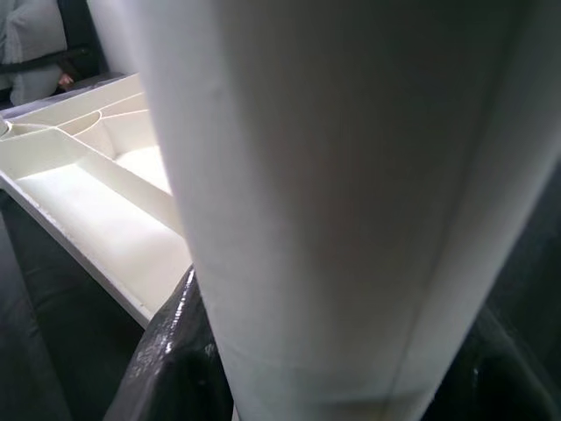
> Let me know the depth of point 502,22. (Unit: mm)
Seen from the camera, point 502,22 lies at a depth of 39 mm.
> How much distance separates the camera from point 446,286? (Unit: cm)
In this image, the depth of point 446,286 is roughly 5.7 cm.
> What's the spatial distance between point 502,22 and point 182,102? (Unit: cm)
Measured point to point, point 502,22 and point 182,102 are 4.2 cm apart.
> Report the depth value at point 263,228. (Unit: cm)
The camera sees point 263,228 at a depth of 5.6 cm.
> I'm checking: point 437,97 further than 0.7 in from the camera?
yep
